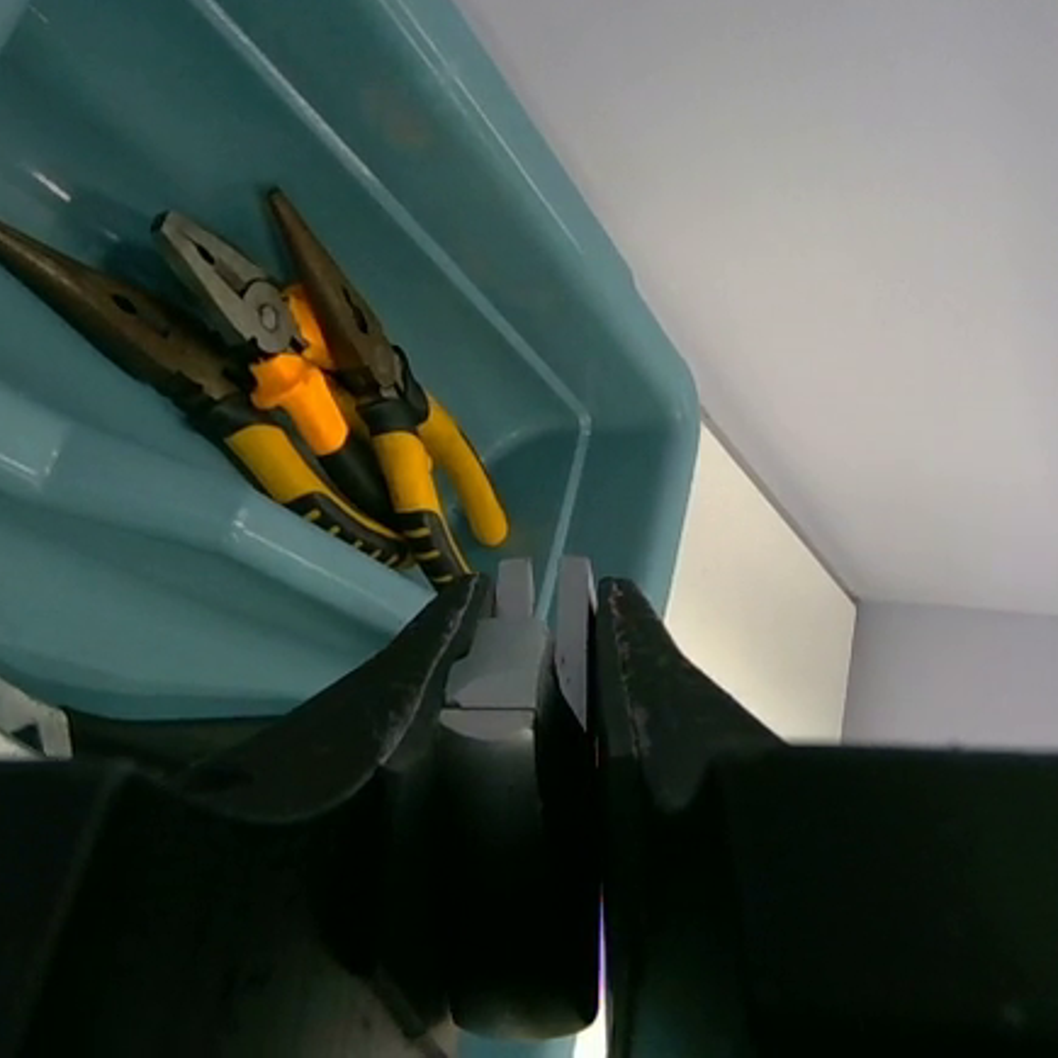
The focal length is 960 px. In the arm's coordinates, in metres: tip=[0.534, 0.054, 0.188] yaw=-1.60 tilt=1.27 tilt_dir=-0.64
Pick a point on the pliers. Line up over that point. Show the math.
Pliers: at (329, 412)
Going straight down, the gripper lands at: (55, 568)
Offset right in the image ≈ 0.083 m
Offset up in the image ≈ 0.040 m
Image right, in the arm's axes = (cos(yaw), sin(yaw)) = (cos(-1.60), sin(-1.60)) = (-0.029, -1.000)
Image up, in the arm's axes = (-sin(yaw), cos(yaw)) = (1.000, -0.029)
Move = offset right × image right + offset up × image up = 0.083 × (-0.029, -1.000) + 0.040 × (1.000, -0.029) = (0.038, -0.084) m
Goal = tip + move = (0.534, 0.054) + (0.038, -0.084) = (0.572, -0.030) m
Distance to move = √(0.038² + (-0.084)²) = 0.092 m
Lined up before moving (within 0.02 m)? 0.092 ≥ 0.02, so no
